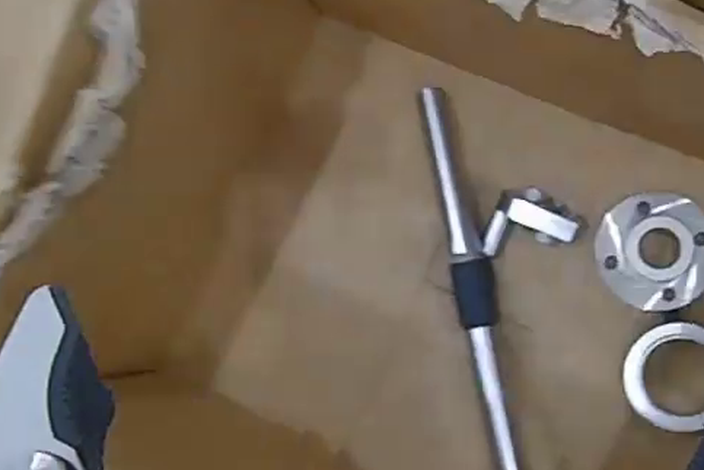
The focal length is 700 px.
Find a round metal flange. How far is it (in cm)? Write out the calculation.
Position in the image: (649, 286)
Endpoints: (656, 193), (656, 311)
Apparent size = 311 - 193 = 118 px
True size: about 5.6 cm
Depth = focal length * true size / apparent size = 700 * 5.6 / 118 = 33.2 cm
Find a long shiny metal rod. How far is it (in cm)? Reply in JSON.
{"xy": [461, 232], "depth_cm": 34.3}
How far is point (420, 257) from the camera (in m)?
0.360
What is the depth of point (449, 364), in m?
0.352
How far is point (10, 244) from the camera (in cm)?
24.3
